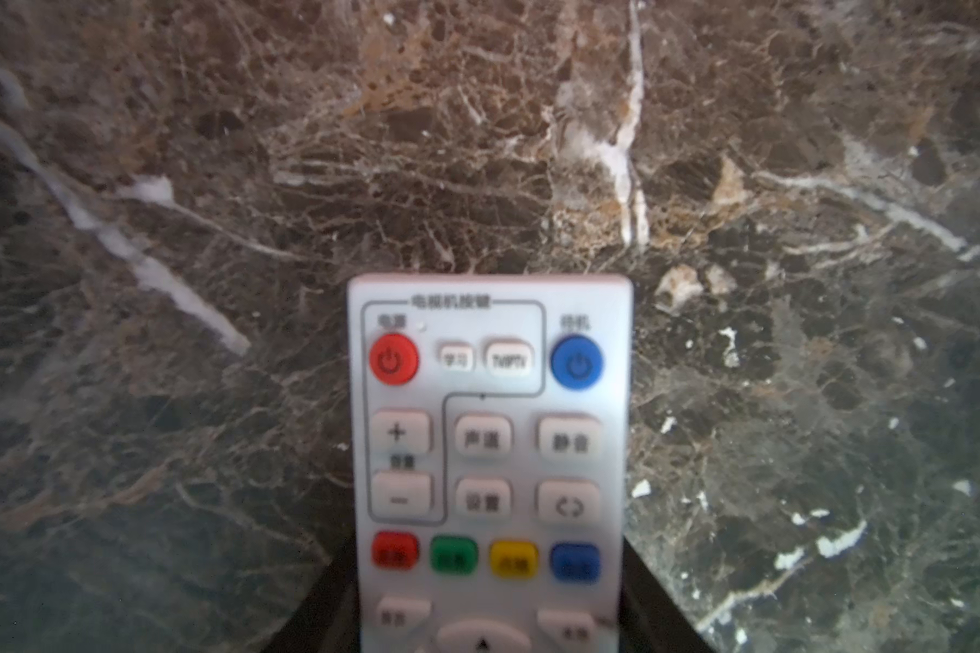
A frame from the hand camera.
(1) How much do I need to move up or down, in my own frame, to center the gripper on the remote control located at x=489, y=452?
(A) up: 41mm
(B) down: 41mm
Solution: A
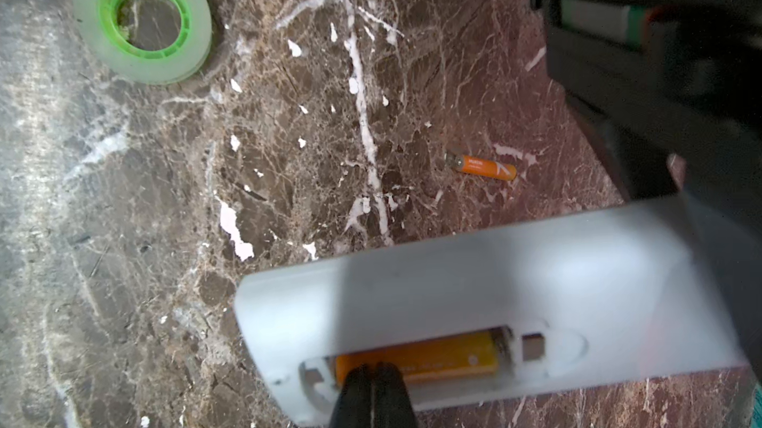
(2) How much do I need to move up or down, in my own frame, to center the gripper on the battery located at x=422, y=357?
Solution: up: 8mm
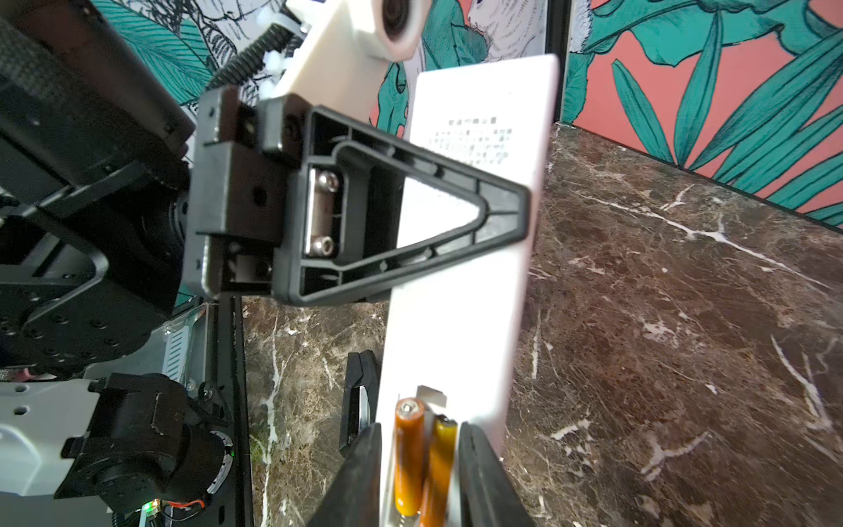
(3) How much do I need to move up or down, in my own frame, to center the gripper on the remote located at x=470, y=297?
(A) down: 35mm
(B) up: 35mm
Solution: B
